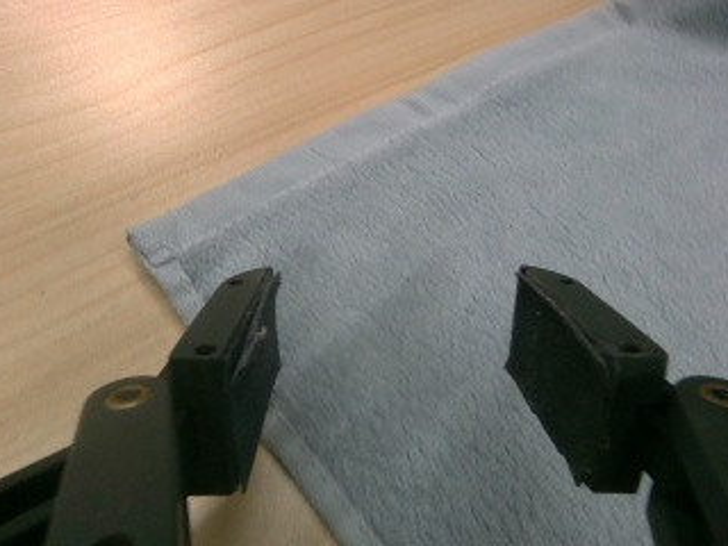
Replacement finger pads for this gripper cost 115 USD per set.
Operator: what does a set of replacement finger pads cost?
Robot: A set costs 115 USD.
Operator: How far away from the viewer does the towel at pixel (501, 228) sit? Give it in centimeters. Leave out the unit.
Robot: 15.8
Operator: Not the pixel distance, the real one: how far is pixel (44, 426) from the towel at pixel (501, 228)? Give it in centimeters. Leave out the unit.
Robot: 13.4
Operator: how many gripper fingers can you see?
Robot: Two fingers
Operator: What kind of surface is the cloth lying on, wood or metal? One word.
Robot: Wood
Operator: I'd like the distance from the camera to pixel (629, 42). Give it in centimeters. Leave out the unit.
Robot: 23.3
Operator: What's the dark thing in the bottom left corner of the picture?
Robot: It's one of the gripper's black fingers.
